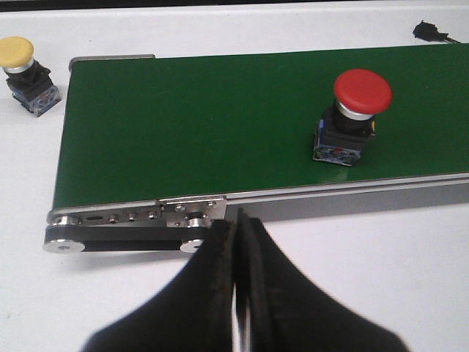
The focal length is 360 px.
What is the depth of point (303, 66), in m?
0.353
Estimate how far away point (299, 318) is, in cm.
6.5
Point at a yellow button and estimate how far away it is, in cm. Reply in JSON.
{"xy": [17, 49], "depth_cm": 33.3}
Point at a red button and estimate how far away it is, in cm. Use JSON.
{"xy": [363, 92], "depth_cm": 23.9}
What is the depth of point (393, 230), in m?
0.342
